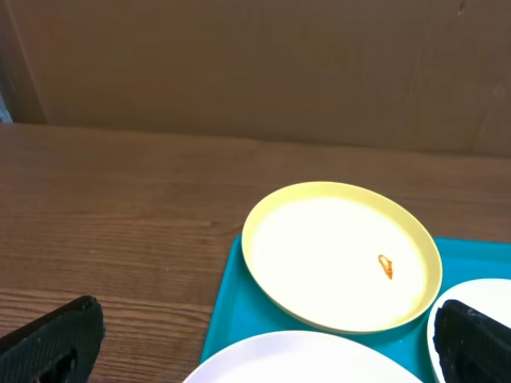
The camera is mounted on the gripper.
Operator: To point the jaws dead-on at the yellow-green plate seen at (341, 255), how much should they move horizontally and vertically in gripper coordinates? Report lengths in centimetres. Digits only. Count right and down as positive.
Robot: +7.1, +13.7
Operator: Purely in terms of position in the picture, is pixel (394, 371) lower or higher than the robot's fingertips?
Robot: lower
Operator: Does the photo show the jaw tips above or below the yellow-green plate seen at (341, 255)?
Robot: below
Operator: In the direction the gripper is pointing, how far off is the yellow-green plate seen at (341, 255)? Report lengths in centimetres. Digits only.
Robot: 21.2
